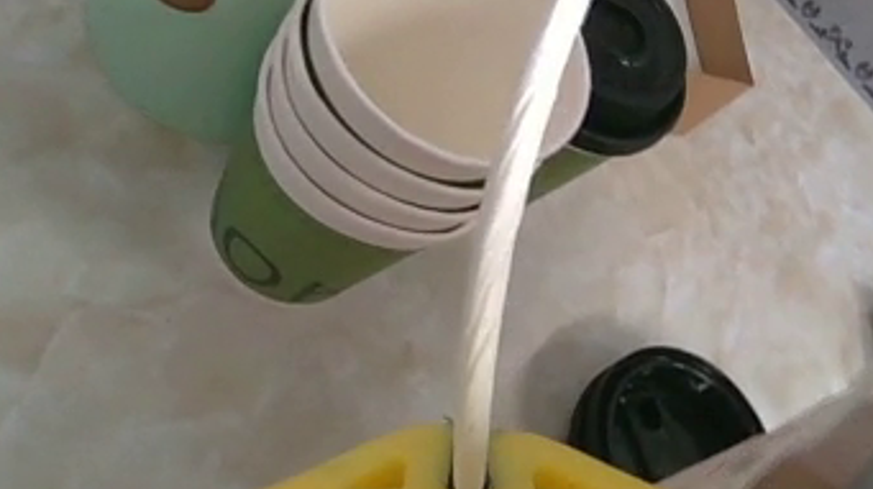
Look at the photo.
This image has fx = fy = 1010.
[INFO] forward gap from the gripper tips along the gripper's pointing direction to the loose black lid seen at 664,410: 26 centimetres
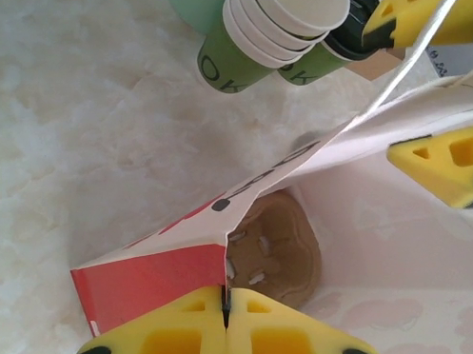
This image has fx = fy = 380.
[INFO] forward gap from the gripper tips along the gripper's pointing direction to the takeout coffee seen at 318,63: 34 centimetres
